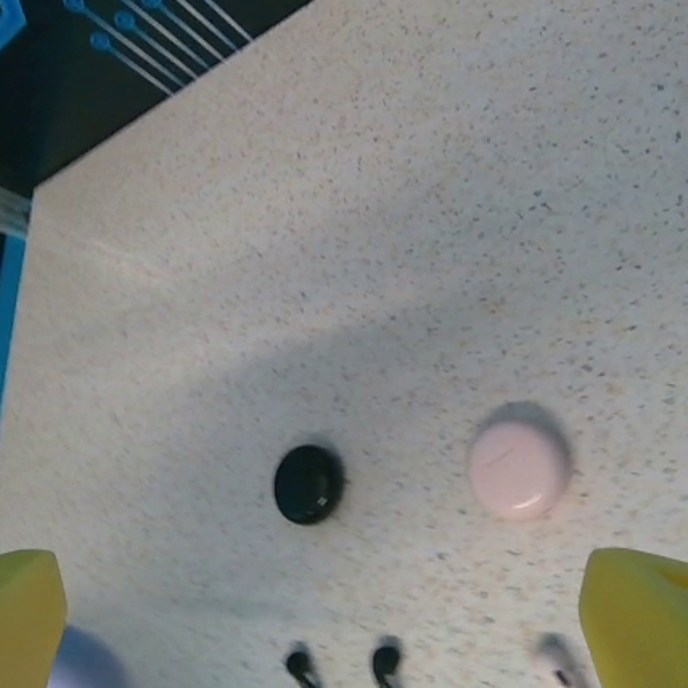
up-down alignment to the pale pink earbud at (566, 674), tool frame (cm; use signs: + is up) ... -18
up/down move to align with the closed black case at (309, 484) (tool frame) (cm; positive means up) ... -17
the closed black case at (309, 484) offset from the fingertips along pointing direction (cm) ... 23
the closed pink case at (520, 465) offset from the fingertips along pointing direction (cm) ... 18
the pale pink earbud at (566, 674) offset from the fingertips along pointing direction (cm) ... 12
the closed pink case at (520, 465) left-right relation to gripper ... right
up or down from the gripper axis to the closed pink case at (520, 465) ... down
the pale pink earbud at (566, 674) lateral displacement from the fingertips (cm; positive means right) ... 11
